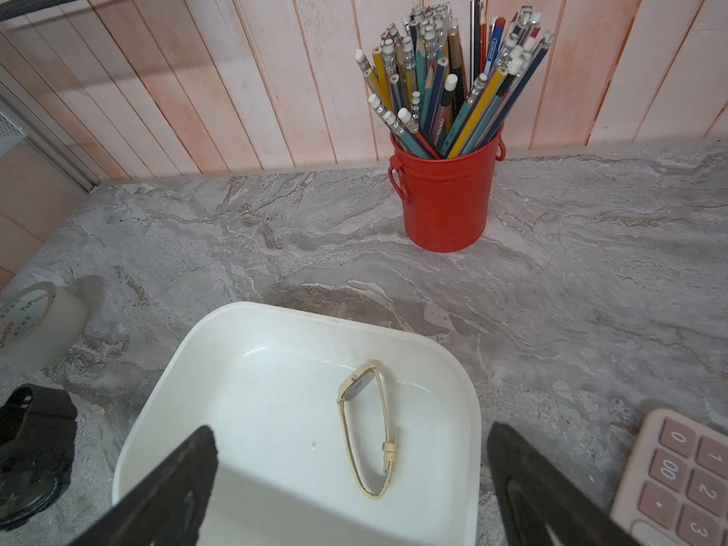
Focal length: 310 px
Seen from the camera, the cream watch at (368, 426) lies at a depth of 25.9 centimetres.
Seen from the camera, the pink calculator at (716, 477) lies at a depth of 19.3 centimetres.
Seen from the camera, the tape roll at (31, 326) lies at a depth of 35.8 centimetres.
